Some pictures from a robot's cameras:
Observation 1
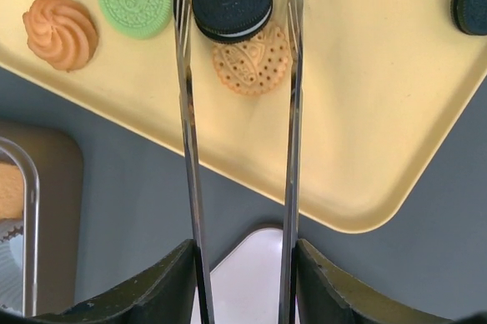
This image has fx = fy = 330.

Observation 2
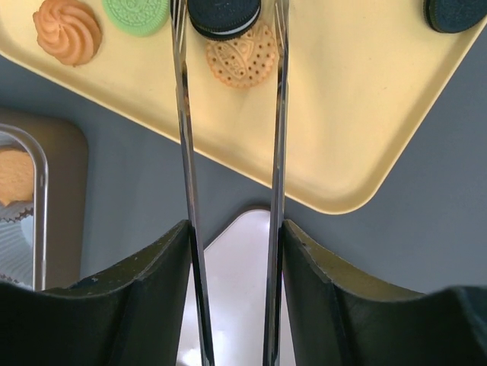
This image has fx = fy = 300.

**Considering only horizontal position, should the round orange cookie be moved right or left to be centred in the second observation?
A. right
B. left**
A.

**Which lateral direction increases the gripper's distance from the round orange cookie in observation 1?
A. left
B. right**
B.

